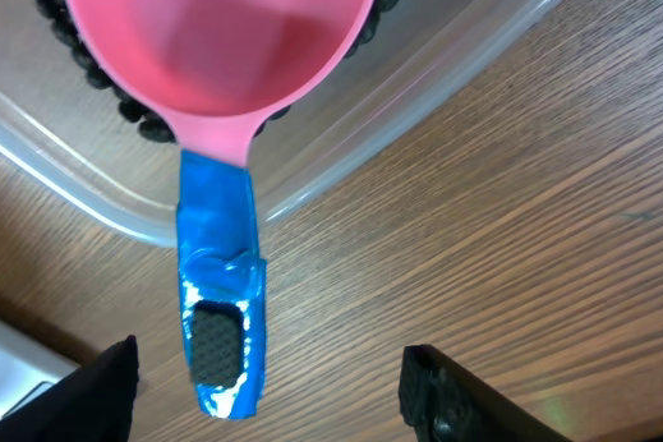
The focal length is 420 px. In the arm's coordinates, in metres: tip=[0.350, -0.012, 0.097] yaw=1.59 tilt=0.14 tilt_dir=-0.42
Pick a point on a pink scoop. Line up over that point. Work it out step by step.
Pink scoop: pixel (216, 50)
Spot straight below the gripper: (291, 163)
Error right in the picture: about -0.019 m
Error up in the picture: about 0.059 m
Picture right, in the arm's axes = (cos(yaw), sin(yaw)) = (cos(1.59), sin(1.59)) = (-0.019, 1.000)
Picture up, in the arm's axes = (-sin(yaw), cos(yaw)) = (-1.000, -0.019)
Move = error right * picture right + error up * picture up = -0.019 * (-0.019, 1.000) + 0.059 * (-1.000, -0.019) = (-0.059, -0.020) m
New position = tip + move = (0.350, -0.012) + (-0.059, -0.020) = (0.291, -0.032) m
Length of the move = sqrt((-0.059)^2 + (-0.020)^2) = 0.062 m
Already lined up (within 0.02 m)? 0.062 >= 0.02, so no
